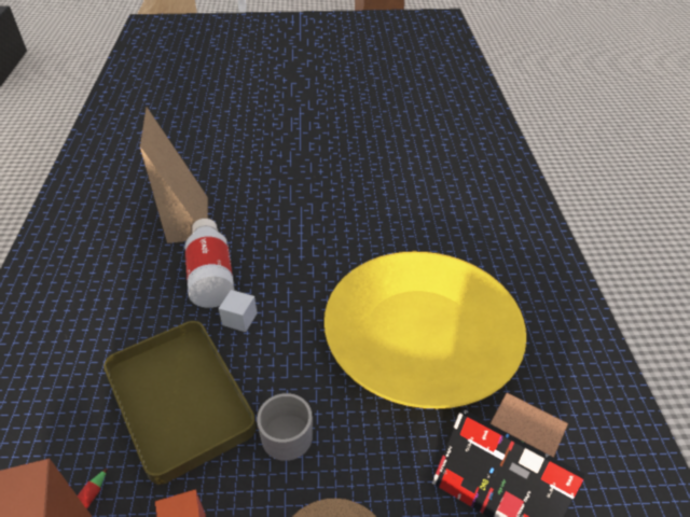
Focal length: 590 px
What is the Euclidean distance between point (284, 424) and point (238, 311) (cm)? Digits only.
14
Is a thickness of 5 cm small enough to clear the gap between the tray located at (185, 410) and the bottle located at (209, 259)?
no
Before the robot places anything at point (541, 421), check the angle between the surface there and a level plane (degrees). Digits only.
0
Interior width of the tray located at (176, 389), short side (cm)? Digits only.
10
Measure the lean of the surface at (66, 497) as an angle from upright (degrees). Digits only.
0
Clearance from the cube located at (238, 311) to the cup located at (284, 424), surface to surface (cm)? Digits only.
11
